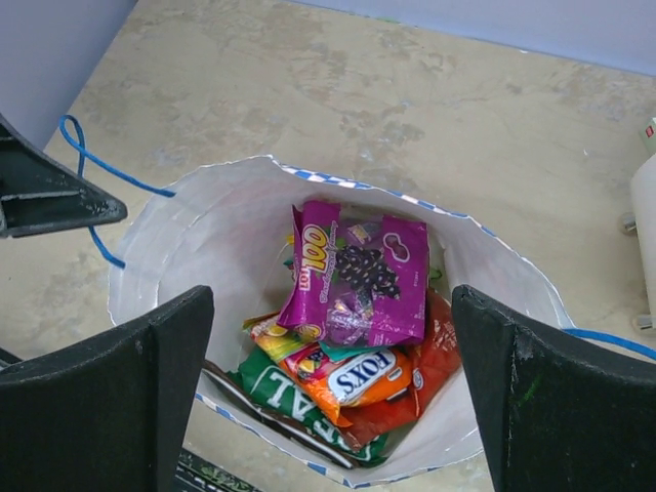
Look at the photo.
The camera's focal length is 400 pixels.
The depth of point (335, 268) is 40.1 centimetres.
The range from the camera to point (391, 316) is 40.4 centimetres.
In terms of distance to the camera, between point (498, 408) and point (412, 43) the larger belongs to point (412, 43).
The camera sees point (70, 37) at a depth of 69.3 centimetres.
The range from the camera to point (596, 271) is 49.6 centimetres.
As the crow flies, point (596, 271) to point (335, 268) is 33.8 centimetres.
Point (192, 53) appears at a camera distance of 69.4 centimetres.
